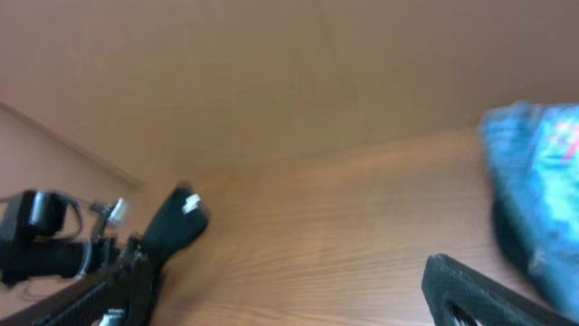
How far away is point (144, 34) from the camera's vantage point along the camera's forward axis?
0.538 metres

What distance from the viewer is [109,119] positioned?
2.493 ft

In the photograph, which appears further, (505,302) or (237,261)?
(237,261)

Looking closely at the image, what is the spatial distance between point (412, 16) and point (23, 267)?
2.201ft

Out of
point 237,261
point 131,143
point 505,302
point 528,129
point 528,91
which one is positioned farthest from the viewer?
point 131,143

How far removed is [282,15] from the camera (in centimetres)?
47.3

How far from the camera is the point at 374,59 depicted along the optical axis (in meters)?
0.511

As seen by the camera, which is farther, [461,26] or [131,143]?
[131,143]

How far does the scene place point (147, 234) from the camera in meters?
0.840

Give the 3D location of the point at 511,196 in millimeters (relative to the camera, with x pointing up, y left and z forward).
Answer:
(-49, -319, 413)

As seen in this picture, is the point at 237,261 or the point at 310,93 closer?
the point at 310,93

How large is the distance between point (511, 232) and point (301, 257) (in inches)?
14.03

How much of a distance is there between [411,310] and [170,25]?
619 millimetres

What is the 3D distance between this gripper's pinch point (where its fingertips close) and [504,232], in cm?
45.9

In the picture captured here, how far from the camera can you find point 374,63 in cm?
51.8

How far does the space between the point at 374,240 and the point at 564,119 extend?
13.12 inches

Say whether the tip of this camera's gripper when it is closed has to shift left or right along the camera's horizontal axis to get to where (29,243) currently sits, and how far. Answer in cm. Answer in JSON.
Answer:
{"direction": "left", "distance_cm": 37.5}

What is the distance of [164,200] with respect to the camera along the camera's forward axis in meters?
0.965

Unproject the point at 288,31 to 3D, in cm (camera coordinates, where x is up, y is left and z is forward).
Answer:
(21.9, -0.2, 49.3)

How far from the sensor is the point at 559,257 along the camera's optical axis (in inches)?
13.91

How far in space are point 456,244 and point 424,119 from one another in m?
0.255

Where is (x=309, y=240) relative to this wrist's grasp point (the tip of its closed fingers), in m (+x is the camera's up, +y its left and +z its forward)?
(-0.130, -0.048, 0.521)

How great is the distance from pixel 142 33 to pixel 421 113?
0.558 meters

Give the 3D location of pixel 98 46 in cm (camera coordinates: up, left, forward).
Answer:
(22.8, 37.4, 57.6)

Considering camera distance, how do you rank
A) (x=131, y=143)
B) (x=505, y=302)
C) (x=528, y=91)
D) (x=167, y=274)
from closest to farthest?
(x=505, y=302) < (x=528, y=91) < (x=167, y=274) < (x=131, y=143)

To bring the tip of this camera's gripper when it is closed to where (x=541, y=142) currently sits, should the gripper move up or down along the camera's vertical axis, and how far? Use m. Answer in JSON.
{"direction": "up", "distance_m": 0.061}

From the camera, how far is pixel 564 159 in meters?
0.371
